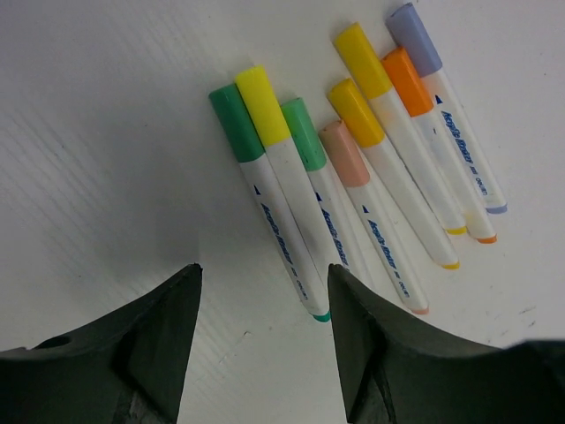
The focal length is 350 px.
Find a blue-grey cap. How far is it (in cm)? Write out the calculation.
Location: (404, 26)
Edge pixels: (404, 46), (427, 34)
Span in the image = √((427 - 404)² + (46 - 34)²) = 26 px
Real span ≈ 1.1 cm
Depth = focal length · real span / span in the image = 350 · 1.1 / 26 = 14.8 cm
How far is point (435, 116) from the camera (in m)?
0.160
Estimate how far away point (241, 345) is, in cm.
17.8
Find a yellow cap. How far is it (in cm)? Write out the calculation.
Location: (253, 86)
Edge pixels: (247, 69), (278, 141)
Span in the image = √((278 - 247)² + (141 - 69)²) = 78 px
Real span ≈ 3.0 cm
Depth = focal length · real span / span in the image = 350 · 3.0 / 78 = 13.5 cm
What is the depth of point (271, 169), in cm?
14.8
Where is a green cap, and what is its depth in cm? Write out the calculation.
Location: (228, 105)
Edge pixels: (221, 88), (252, 160)
Span in the image = √((252 - 221)² + (160 - 88)²) = 78 px
Real span ≈ 3.0 cm
Depth = focal length · real span / span in the image = 350 · 3.0 / 78 = 13.5 cm
